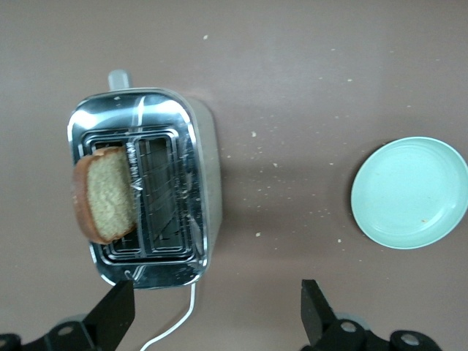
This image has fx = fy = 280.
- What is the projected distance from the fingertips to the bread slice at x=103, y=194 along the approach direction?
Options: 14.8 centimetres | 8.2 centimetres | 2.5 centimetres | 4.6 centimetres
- 14.8 centimetres
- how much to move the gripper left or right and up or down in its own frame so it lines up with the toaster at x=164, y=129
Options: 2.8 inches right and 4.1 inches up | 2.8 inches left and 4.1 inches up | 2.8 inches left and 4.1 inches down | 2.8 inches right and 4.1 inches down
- 2.8 inches left and 4.1 inches up
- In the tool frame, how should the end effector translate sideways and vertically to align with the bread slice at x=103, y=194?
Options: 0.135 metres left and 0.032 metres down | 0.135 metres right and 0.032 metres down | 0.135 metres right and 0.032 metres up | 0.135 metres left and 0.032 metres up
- 0.135 metres left and 0.032 metres up
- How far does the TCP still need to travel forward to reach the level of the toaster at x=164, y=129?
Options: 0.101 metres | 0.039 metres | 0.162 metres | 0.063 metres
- 0.162 metres
